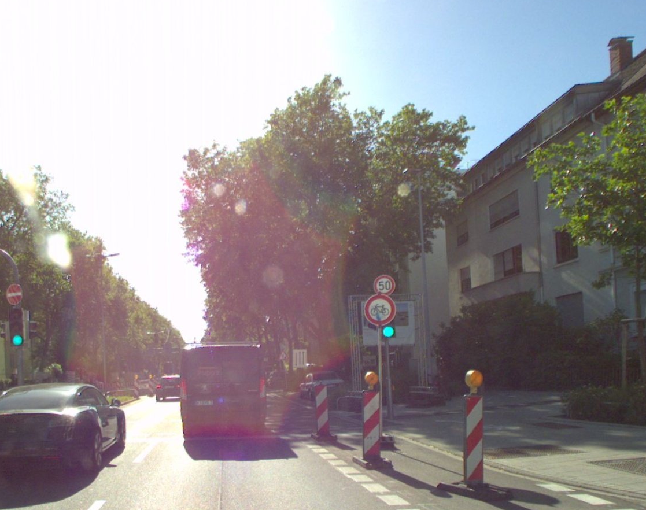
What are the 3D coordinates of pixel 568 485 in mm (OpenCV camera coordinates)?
(2999, 2874, 7345)

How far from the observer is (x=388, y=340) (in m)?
20.2

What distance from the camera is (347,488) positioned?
22.5 feet

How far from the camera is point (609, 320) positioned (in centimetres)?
2223

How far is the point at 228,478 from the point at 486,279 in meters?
31.4

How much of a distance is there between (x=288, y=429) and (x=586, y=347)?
1481 cm

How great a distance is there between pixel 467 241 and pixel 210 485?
113ft

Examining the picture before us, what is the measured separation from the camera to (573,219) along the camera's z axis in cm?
1449

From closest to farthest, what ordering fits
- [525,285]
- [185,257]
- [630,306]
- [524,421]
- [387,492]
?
[387,492] < [524,421] < [630,306] < [525,285] < [185,257]

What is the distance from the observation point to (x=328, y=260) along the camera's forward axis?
3275cm

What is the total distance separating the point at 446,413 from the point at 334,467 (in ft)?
29.7

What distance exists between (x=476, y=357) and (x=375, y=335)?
28.8ft

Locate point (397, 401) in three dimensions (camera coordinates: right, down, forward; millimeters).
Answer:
(2715, 5523, 21761)

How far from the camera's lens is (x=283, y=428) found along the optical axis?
1409 centimetres

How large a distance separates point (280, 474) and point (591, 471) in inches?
166

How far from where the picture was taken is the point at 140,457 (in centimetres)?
919

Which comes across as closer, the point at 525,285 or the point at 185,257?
the point at 525,285

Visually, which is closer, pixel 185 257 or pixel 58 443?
pixel 58 443

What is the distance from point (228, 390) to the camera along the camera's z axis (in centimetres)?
1223

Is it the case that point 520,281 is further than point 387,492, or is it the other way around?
point 520,281

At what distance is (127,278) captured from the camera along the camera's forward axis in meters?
70.7

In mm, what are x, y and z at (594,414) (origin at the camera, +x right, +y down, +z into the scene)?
(5930, 3622, 13594)

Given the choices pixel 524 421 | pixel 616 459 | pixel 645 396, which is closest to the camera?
pixel 616 459
